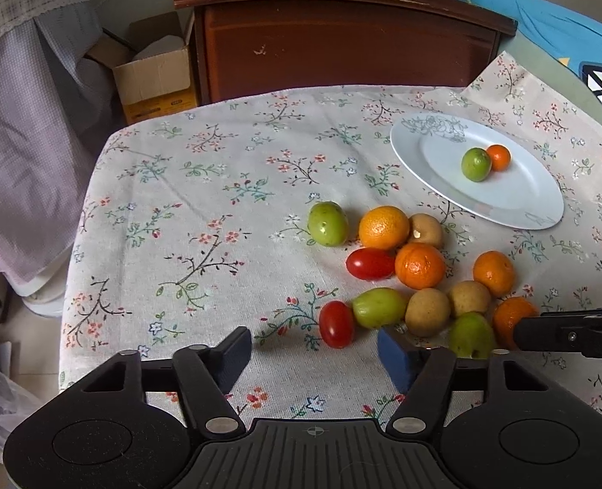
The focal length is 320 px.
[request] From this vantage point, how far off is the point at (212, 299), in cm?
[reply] 18.9 centimeters.
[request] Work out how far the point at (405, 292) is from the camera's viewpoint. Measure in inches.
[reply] 7.5 inches.
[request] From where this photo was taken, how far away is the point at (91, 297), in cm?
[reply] 18.1 centimeters.
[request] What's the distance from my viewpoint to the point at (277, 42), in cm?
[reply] 32.4 centimeters.
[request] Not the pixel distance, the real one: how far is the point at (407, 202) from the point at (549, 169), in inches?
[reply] 10.0 inches.
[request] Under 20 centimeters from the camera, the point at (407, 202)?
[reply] No.
